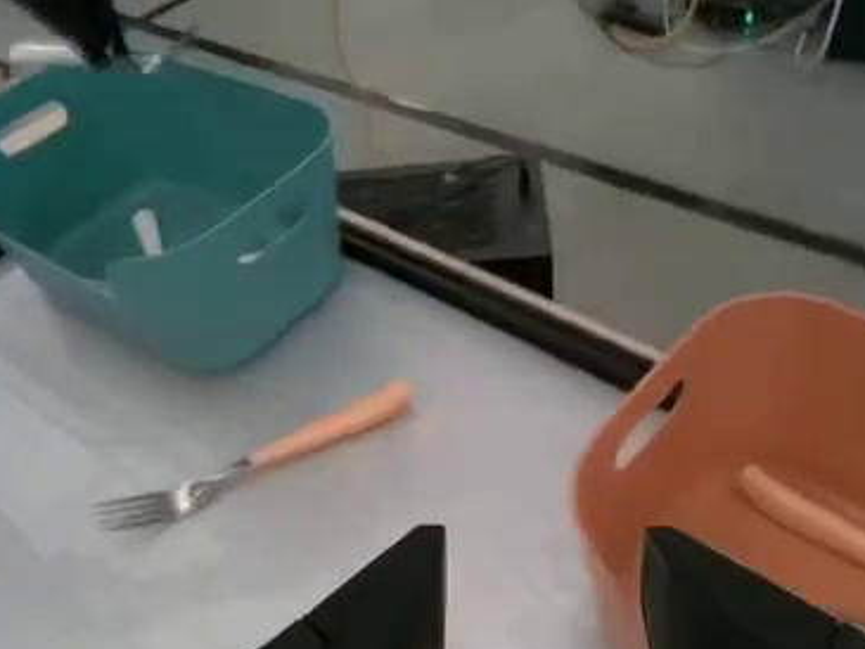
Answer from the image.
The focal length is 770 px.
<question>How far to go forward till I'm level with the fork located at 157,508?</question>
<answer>0.333m.</answer>
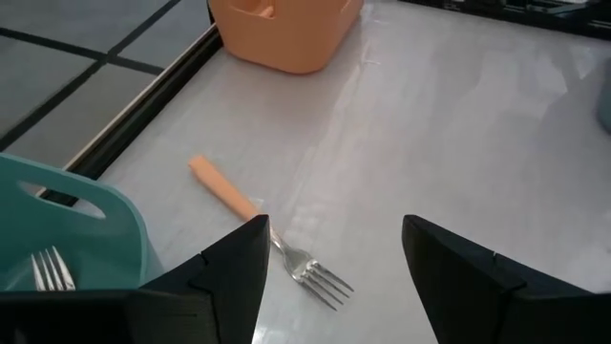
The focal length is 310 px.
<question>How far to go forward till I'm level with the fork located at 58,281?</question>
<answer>0.111m.</answer>
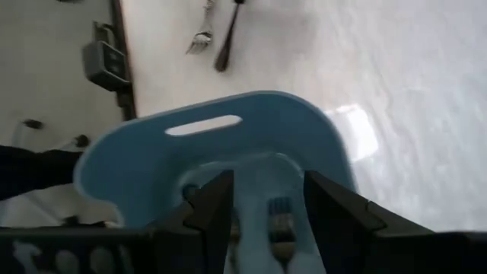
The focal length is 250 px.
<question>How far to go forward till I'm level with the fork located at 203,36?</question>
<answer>0.248m.</answer>
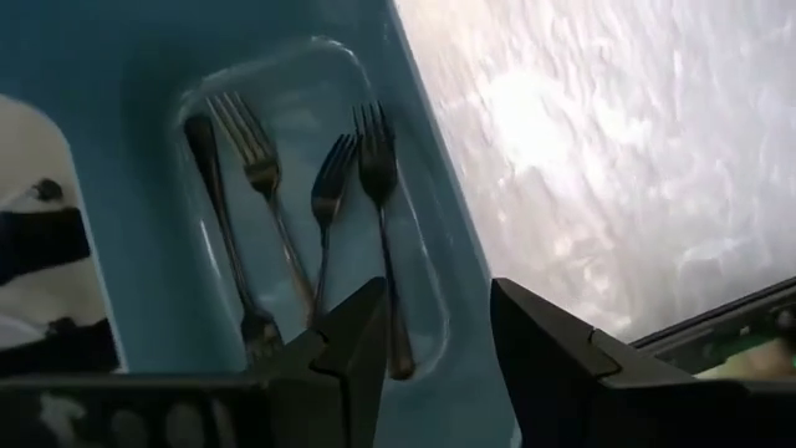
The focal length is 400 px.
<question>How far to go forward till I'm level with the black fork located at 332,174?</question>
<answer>0.164m.</answer>
